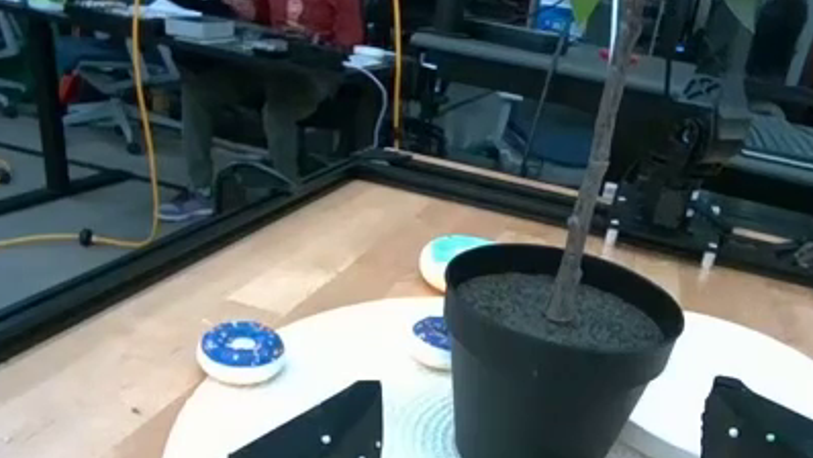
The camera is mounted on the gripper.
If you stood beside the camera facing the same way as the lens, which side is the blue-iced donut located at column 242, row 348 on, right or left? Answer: left
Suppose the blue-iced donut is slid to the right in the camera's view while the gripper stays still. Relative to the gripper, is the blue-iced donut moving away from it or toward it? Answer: toward it
